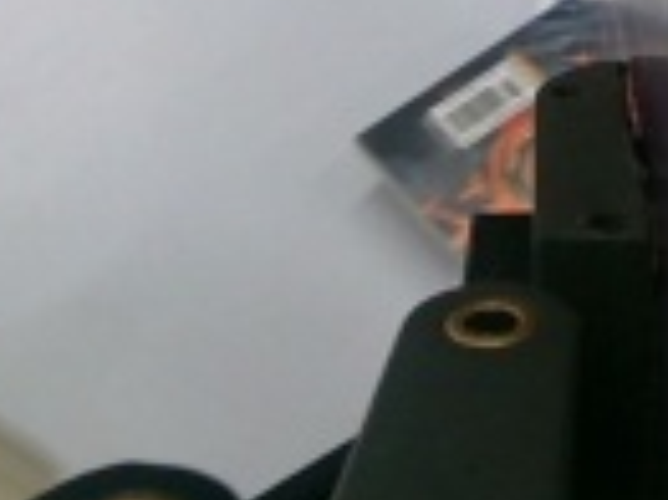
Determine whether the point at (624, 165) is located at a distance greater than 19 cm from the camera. No
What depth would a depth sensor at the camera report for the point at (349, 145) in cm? 40.6
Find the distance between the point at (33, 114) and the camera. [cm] 43.8
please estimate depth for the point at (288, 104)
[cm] 41.9
